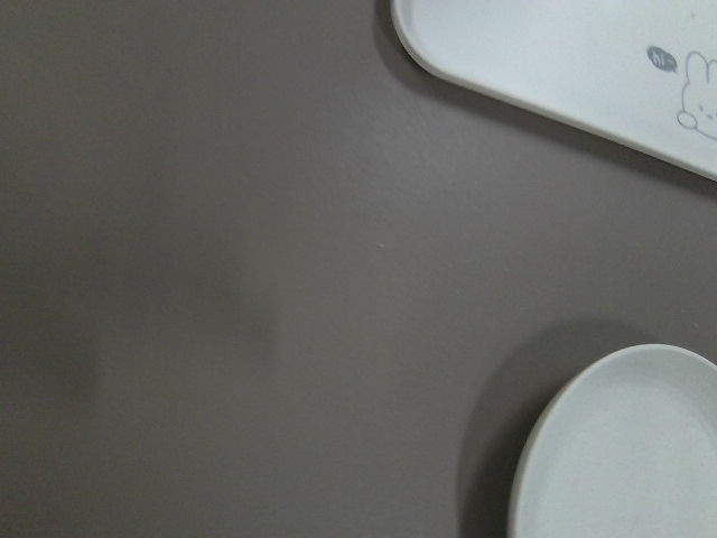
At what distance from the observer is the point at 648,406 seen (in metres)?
0.33

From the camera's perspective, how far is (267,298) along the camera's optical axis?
0.27 meters

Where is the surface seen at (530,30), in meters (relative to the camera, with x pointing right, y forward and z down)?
(0.110, 0.333, -0.154)

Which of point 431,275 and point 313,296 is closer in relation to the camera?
point 313,296

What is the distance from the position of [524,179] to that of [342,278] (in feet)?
0.44

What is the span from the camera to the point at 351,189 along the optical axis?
0.29m

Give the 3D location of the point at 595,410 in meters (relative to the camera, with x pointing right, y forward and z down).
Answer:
(0.141, 0.311, 0.083)

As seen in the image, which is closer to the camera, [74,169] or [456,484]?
[74,169]

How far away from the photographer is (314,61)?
0.29m

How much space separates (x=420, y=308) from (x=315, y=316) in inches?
2.36

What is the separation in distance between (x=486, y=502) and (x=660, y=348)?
13.8cm

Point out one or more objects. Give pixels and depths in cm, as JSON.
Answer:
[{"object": "tray", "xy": [559, 45], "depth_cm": 33.9}]

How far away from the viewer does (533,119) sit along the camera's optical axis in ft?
1.07

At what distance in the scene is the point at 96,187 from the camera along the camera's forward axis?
24.9 cm

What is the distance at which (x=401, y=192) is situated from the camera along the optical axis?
295mm

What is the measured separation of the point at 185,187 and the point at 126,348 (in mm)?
83

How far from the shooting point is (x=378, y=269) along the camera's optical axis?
0.934 ft

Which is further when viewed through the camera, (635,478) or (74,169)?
(635,478)
